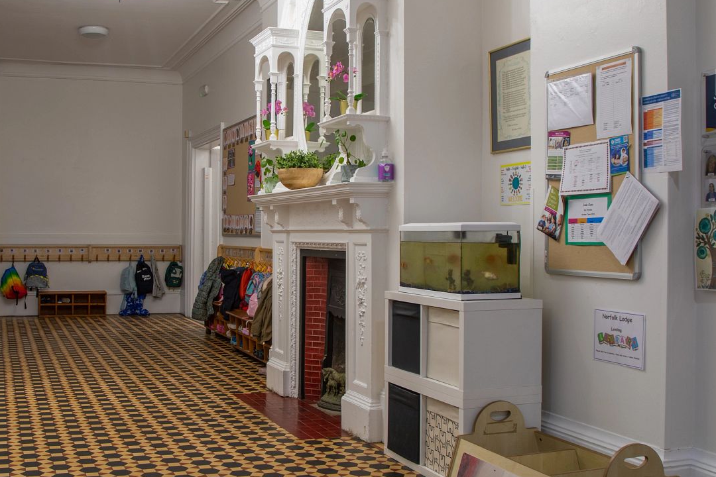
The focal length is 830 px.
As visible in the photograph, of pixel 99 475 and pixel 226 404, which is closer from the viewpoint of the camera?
pixel 99 475

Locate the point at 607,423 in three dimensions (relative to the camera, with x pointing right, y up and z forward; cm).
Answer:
(104, -78, 366)

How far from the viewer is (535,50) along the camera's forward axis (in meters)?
4.00

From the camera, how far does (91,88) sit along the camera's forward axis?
11039mm

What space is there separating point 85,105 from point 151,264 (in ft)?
7.78

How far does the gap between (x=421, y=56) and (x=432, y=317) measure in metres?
1.48

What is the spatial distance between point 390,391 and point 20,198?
26.2 ft

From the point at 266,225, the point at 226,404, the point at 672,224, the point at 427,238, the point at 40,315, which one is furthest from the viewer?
the point at 40,315

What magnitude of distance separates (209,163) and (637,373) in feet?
26.9

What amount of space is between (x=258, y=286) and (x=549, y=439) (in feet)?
13.5

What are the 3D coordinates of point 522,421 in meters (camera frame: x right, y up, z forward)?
(0.73, -0.82, 3.87)

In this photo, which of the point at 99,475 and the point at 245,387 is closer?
the point at 99,475

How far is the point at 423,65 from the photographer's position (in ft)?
15.1

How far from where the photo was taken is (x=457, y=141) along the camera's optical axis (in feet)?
15.4

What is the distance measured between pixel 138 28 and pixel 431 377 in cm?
651

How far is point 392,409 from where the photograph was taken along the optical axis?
4326 mm

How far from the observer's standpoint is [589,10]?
12.1 feet

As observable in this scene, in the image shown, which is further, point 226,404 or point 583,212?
point 226,404

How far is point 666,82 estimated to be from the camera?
3311 mm

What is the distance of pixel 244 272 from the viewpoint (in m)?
8.06

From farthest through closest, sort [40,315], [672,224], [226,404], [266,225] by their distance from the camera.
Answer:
1. [40,315]
2. [266,225]
3. [226,404]
4. [672,224]

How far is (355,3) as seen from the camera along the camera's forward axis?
4.66 metres

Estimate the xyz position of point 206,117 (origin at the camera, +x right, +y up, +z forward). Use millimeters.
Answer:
(-1880, 1502, 10111)
